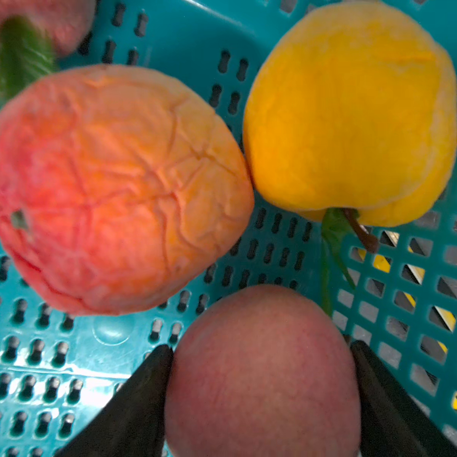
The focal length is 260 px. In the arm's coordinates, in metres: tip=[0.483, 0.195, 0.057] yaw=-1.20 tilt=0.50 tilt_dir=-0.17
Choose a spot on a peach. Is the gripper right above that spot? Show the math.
Peach: at (262, 371)
Spot straight below the gripper: (260, 367)
Gap right in the image ≈ -0.006 m
Gap up in the image ≈ 0.013 m
Image right, in the arm's axes = (cos(yaw), sin(yaw)) = (cos(-1.20), sin(-1.20)) = (0.362, -0.932)
Image up, in the arm's axes = (-sin(yaw), cos(yaw)) = (0.932, 0.362)
Move = gap right × image right + gap up × image up = -0.006 × (0.362, -0.932) + 0.013 × (0.932, 0.362) = (0.010, 0.010) m
Target = tip + move = (0.483, 0.195) + (0.010, 0.010) = (0.493, 0.205) m
Distance to move = √(0.010² + 0.010²) = 0.014 m
Lined up (within 0.02 m)? 0.014 < 0.02, so yes
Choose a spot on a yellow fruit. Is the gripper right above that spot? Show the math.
Yellow fruit: at (350, 115)
Spot straight below the gripper: (260, 367)
Gap right in the image ≈ 0.015 m
Gap up in the image ≈ 0.078 m
Image right, in the arm's axes = (cos(yaw), sin(yaw)) = (cos(-1.20), sin(-1.20)) = (0.362, -0.932)
Image up, in the arm's axes = (-sin(yaw), cos(yaw)) = (0.932, 0.362)
Move = gap right × image right + gap up × image up = 0.015 × (0.362, -0.932) + 0.078 × (0.932, 0.362) = (0.078, 0.014) m
Target = tip + move = (0.483, 0.195) + (0.078, 0.014) = (0.561, 0.209) m
Distance to move = √(0.078² + 0.014²) = 0.079 m
Lined up (within 0.02 m)? 0.079 ≥ 0.02, so no
